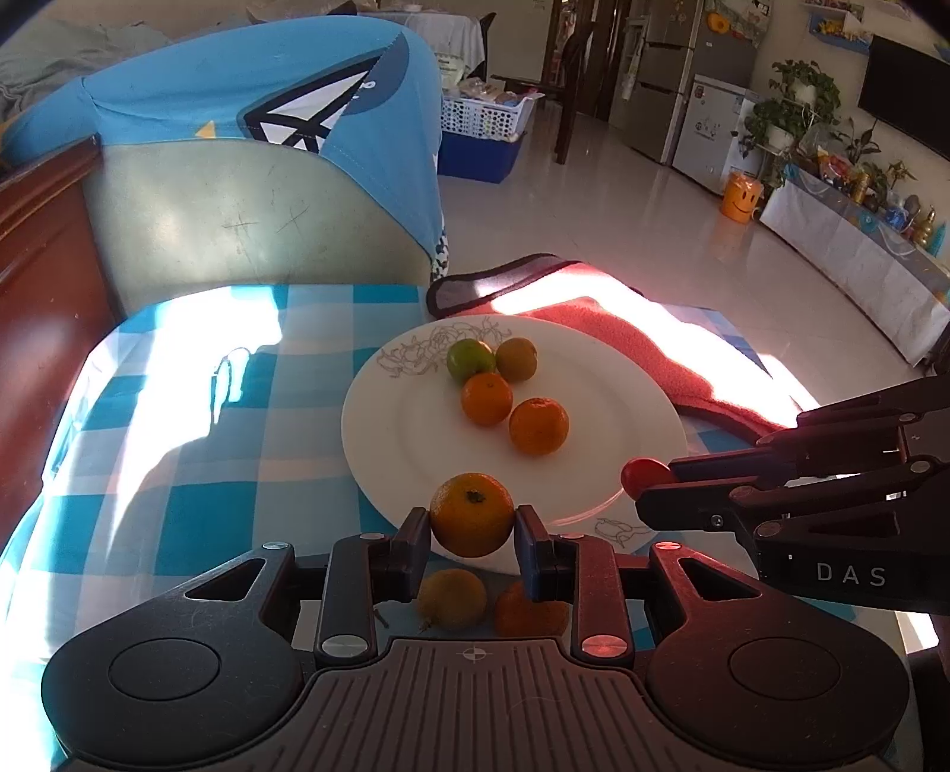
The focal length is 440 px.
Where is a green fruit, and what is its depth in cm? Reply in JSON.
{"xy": [469, 357], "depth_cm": 26.7}
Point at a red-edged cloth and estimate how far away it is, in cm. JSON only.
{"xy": [704, 376], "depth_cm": 29.1}
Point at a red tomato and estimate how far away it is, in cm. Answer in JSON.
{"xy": [641, 472], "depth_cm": 17.1}
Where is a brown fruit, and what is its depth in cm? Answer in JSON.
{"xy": [519, 617], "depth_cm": 16.3}
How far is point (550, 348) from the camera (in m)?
0.31
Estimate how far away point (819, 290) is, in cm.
154.1
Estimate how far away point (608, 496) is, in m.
0.23
